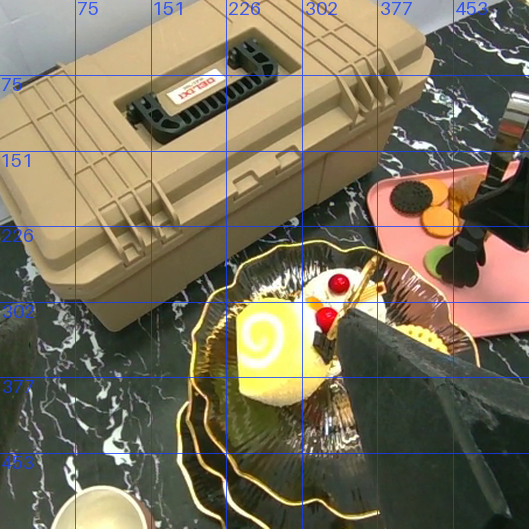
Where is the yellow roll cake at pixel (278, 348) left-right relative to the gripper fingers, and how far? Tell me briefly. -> Estimate: 2.0 inches to the right.
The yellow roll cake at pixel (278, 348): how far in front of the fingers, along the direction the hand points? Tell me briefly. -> Roughly 2.3 inches ahead of the tips.
